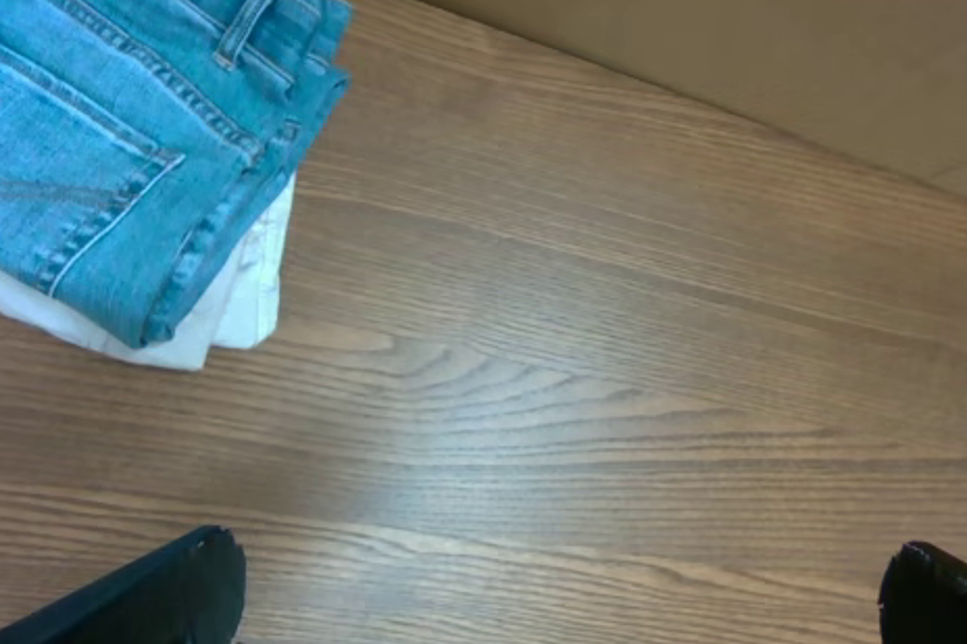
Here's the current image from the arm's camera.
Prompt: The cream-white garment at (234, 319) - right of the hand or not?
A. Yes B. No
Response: B. No

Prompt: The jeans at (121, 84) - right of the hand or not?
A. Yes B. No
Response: B. No

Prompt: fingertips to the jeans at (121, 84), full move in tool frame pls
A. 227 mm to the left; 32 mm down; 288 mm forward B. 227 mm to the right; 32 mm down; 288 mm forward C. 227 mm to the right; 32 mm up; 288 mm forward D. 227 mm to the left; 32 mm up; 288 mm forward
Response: D. 227 mm to the left; 32 mm up; 288 mm forward

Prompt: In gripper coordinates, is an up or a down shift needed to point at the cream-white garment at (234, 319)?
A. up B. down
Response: B. down

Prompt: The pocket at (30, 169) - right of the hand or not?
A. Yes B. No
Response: B. No

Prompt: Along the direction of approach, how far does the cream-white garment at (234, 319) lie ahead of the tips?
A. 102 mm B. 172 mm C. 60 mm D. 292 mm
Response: D. 292 mm

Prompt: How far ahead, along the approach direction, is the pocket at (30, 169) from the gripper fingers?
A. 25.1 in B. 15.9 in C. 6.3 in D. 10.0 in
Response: D. 10.0 in

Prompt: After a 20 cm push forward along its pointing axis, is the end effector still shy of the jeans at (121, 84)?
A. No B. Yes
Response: B. Yes

